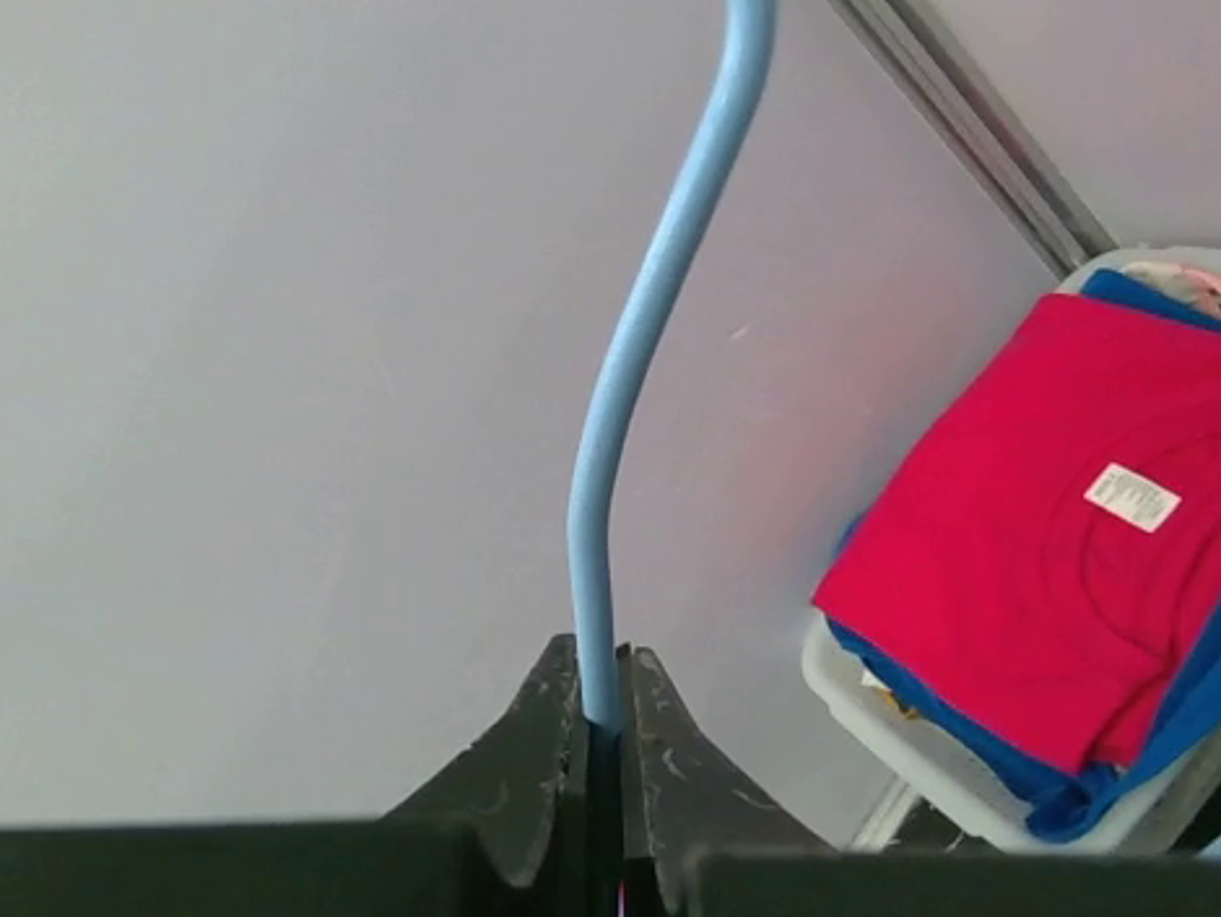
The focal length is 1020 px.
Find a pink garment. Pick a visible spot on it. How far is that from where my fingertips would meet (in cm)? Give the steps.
Where the fingertips would meet: pixel (614, 663), depth ≈ 14.9 cm
Pink garment: pixel (1048, 614), depth ≈ 53.5 cm
Ahead = object depth − fingertip depth = 53.5 − 14.9 = 38.6 cm
Right of the fingertips ≈ 22.5 cm
Down from the fingertips ≈ 2.5 cm
Distance = √(ahead² + right² + down²) = √(38.6² + 22.5² + 2.5²) = 44.7 cm
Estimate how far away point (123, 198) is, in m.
0.459
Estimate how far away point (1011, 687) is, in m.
0.531
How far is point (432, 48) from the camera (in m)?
0.495
